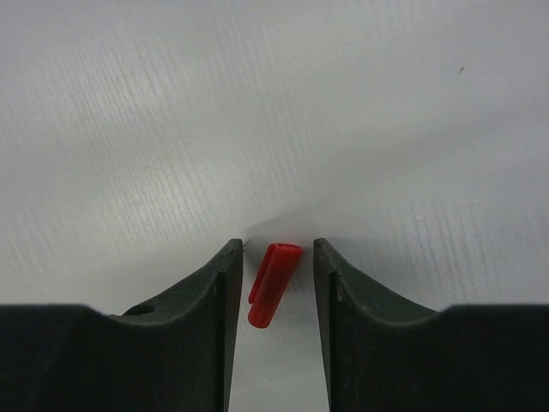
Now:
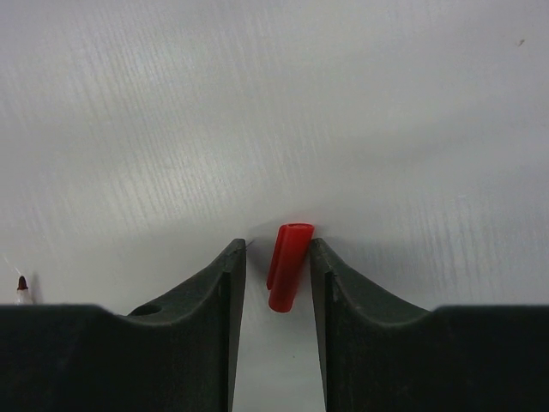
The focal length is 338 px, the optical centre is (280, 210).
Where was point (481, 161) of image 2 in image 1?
[434, 183]
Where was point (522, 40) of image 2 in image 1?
[461, 68]
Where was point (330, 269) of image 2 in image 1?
on the gripper
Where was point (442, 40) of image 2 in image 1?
[386, 71]
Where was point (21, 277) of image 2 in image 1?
hidden
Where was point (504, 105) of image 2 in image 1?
[451, 129]
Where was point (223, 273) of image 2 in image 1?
on the gripper
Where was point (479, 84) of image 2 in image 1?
[426, 110]
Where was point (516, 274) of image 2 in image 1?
[478, 289]
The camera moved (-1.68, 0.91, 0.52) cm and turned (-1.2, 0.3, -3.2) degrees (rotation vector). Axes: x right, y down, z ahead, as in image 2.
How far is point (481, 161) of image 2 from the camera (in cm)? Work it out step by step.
Same point in image 1: (434, 183)
Lens distortion: small
With the camera's turn undone = (434, 183) rotated by (1.2, -0.3, 3.2) degrees = (434, 185)
Shift in x = 434 − 481 = -47 px
Pixels from centre = 434 − 280 = 154 px
Depth = (focal length × move right − pixels from centre × move ahead) / shift = (338 × (-1.68) − 154 × 0.52) / (-47) = (-567.84 − 80.08) / (-47) = -647.92 / (-47) = 13.8 cm
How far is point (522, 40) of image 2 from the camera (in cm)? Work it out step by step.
Same point in image 1: (461, 68)
Lens distortion: small
With the camera's turn undone = (461, 68) rotated by (1.2, -0.3, 3.2) degrees = (468, 70)
Shift in x = 468 − 522 = -54 px
Pixels from centre = 468 − 280 = 188 px
Depth = (focal length × move right − pixels from centre × move ahead) / shift = (338 × (-1.68) − 188 × 0.52) / (-54) = (-567.84 − 97.76) / (-54) = -665.6 / (-54) = 12.3 cm
